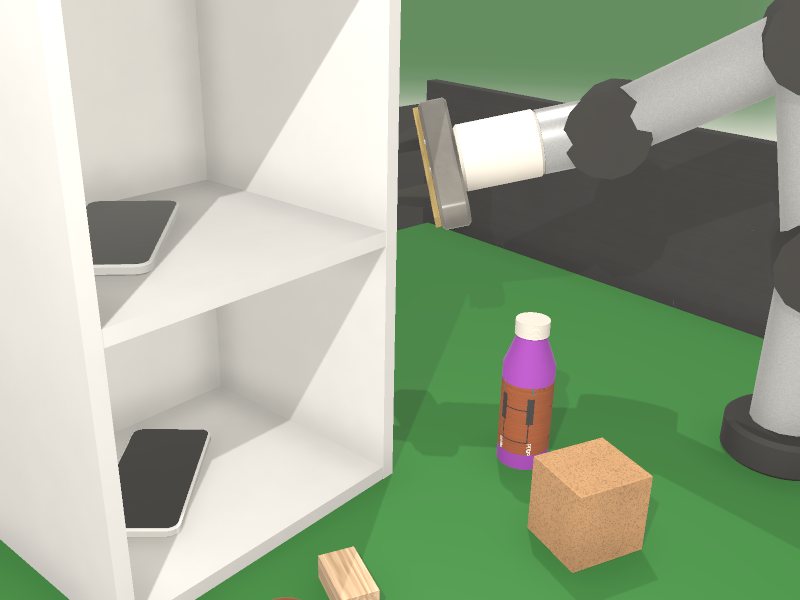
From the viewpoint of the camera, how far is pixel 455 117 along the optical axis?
52.94 inches

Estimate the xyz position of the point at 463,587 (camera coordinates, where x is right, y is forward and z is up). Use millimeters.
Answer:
(46, 643, -210)

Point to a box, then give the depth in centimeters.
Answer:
(588,503), 63.8 centimeters

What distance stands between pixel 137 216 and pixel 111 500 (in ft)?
0.760

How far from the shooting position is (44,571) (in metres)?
0.640

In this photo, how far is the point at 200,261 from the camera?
2.006 feet

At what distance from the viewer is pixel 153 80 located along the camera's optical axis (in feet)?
2.428

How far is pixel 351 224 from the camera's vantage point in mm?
695

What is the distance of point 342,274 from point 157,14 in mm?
264

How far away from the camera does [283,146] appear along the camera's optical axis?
28.74 inches

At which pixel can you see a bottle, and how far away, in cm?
(526,393), 75.6 cm

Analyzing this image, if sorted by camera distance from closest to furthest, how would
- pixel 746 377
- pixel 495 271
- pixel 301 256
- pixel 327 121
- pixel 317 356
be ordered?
pixel 301 256
pixel 327 121
pixel 317 356
pixel 746 377
pixel 495 271

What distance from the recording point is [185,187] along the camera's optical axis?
0.785 metres

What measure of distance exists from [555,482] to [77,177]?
40.1cm

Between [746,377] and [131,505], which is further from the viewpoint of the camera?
[746,377]

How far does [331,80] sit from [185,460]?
342 mm

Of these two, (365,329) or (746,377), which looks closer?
(365,329)

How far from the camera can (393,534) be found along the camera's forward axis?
69.8cm

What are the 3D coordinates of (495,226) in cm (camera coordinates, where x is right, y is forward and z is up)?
(14.6, 133.8, 11.2)
